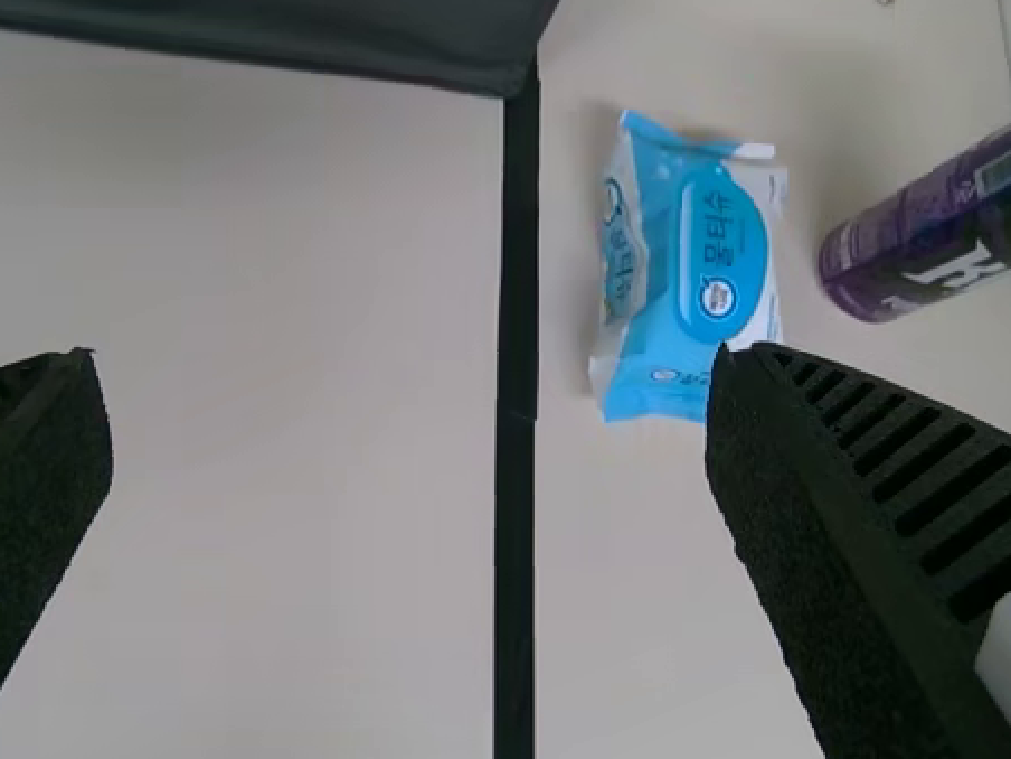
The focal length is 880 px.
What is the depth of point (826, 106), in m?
0.50
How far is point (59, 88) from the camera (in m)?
0.40
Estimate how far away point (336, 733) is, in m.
0.35
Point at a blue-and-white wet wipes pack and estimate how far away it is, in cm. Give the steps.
Position in the image: (694, 209)
Edge pixels: (680, 418), (699, 143)
Size in pixels = √((699 - 680)² + (418 - 143)²) = 276 px
Physical size ≈ 12.9 cm
Depth = focal length · physical size / size in pixels = 880 · 12.9 / 276 = 41.1 cm
